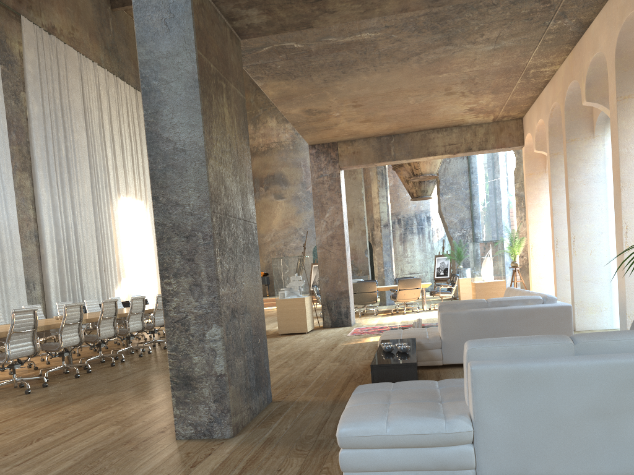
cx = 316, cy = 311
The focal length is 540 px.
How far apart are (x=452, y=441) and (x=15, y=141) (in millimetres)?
15146

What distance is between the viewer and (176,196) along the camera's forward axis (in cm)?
387

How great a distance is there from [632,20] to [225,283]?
5018mm

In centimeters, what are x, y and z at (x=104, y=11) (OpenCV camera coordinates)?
(-740, -1043, 1893)

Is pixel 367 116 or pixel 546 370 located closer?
pixel 546 370

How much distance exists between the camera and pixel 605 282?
312 inches

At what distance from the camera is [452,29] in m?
6.35

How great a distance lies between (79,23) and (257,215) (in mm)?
10621

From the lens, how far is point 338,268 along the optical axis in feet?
37.6

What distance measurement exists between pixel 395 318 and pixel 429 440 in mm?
9817

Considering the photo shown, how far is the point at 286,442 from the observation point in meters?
3.73

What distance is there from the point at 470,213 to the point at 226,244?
564 inches

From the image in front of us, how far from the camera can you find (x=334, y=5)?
435 cm

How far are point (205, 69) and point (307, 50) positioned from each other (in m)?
3.11

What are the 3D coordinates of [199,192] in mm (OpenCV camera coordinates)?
(-833, -841, 3845)

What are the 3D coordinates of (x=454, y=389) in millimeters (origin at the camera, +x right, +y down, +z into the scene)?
(825, 474, 3260)

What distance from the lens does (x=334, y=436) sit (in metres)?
3.77

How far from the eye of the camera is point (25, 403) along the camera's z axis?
232 inches

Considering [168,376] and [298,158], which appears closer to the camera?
[168,376]

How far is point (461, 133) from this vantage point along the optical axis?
10.8 m

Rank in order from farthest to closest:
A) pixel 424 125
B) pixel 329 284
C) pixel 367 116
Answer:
pixel 329 284 → pixel 424 125 → pixel 367 116

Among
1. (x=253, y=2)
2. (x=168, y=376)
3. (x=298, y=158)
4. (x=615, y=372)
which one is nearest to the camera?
(x=615, y=372)

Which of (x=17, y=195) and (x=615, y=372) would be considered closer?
(x=615, y=372)
